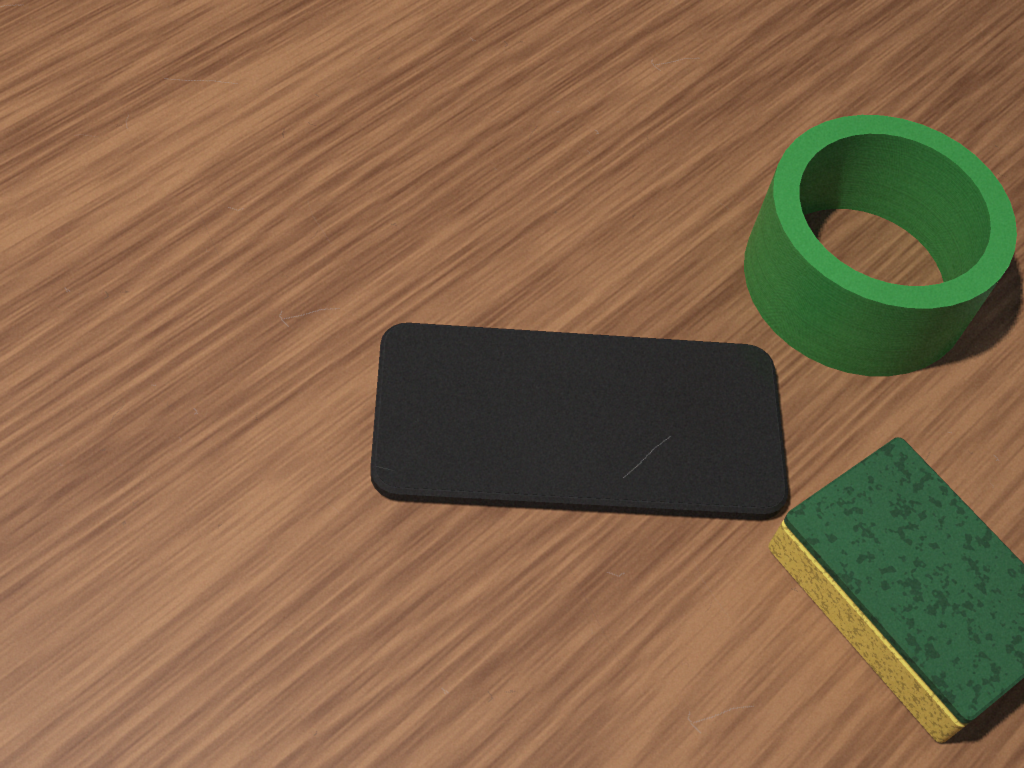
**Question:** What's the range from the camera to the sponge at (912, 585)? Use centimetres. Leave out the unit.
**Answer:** 45.3

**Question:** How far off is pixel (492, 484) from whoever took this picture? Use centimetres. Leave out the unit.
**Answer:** 48.1

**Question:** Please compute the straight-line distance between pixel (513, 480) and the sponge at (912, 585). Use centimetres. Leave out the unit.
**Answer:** 14.4

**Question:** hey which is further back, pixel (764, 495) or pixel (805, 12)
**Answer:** pixel (805, 12)

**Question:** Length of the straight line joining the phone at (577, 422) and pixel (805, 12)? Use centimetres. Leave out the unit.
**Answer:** 26.8

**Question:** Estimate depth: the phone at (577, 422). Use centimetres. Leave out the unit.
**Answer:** 49.9

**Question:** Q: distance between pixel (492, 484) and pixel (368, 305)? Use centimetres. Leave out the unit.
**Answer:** 9.6

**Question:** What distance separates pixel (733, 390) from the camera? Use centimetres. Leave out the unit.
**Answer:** 51.2

